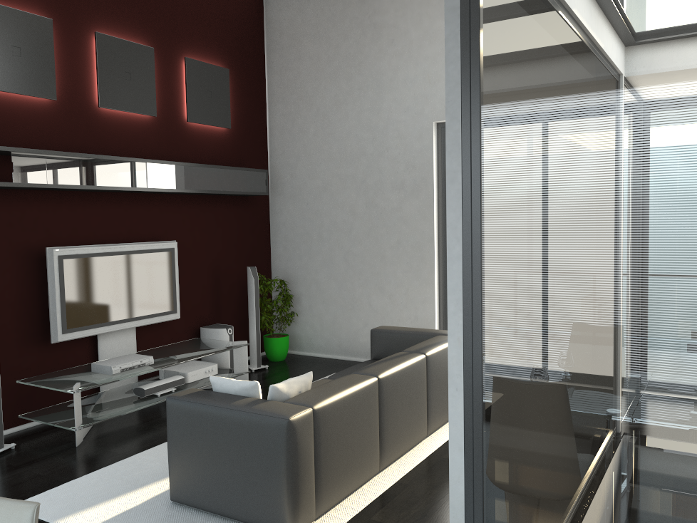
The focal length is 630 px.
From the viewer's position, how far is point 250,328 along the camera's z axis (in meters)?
7.13

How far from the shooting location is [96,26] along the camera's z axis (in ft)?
19.0

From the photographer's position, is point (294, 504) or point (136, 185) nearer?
point (294, 504)

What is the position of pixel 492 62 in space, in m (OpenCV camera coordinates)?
(0.42, -0.58, 1.85)

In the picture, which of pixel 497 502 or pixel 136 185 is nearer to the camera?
pixel 497 502

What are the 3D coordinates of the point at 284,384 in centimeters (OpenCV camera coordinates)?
(-37, 71, 366)

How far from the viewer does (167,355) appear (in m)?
5.98

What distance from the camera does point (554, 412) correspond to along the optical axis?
71.7 inches

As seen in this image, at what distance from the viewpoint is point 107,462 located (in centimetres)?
446

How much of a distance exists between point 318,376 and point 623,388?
17.2ft

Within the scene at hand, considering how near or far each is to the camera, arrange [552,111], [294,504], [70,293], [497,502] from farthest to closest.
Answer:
[70,293] → [294,504] → [497,502] → [552,111]

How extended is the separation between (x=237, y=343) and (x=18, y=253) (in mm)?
2203

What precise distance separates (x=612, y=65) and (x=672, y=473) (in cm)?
109

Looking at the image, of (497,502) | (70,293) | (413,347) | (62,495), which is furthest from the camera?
(70,293)

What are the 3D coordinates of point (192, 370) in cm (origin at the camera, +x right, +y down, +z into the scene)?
(-152, 106, 612)

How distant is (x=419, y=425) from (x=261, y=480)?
63.5 inches

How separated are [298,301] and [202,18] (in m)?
3.44

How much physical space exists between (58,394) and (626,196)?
17.1 ft

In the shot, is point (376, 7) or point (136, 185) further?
point (376, 7)

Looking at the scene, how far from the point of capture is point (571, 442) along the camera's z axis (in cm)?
180

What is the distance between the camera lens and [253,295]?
7055 millimetres

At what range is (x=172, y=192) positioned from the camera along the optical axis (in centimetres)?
620

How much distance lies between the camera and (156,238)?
21.1ft
